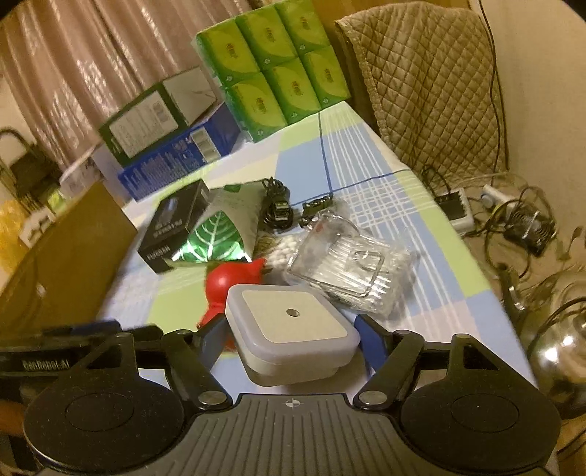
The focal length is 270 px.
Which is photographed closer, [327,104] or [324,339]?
[324,339]

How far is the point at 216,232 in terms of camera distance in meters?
0.24

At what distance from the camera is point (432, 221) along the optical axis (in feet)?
0.69

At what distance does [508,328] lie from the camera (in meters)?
0.12

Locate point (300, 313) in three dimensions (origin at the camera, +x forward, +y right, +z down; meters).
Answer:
(0.129, 0.004, 0.029)

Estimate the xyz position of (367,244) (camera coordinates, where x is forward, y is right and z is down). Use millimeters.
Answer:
(191, 54, -6)

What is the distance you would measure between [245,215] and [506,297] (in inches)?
14.62

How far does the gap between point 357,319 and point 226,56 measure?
511 mm

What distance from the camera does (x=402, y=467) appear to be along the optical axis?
0.04 metres

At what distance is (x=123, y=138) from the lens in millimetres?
481

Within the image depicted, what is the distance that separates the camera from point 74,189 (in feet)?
1.79

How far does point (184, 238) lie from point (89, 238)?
20.1cm

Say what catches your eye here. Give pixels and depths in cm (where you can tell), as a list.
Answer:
- black FLYCO box [172,227]: 29.8 cm
- small toy car [317,207]
- green leaf [216,238]: 24.0 cm
- black cable [275,208]
- white square night light [289,329]: 11.4 cm

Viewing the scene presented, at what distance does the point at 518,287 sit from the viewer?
0.967 ft

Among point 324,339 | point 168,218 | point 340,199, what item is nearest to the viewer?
point 324,339

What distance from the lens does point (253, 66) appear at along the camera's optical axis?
0.43 meters

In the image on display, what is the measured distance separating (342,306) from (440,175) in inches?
25.20

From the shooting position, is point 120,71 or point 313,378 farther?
point 120,71
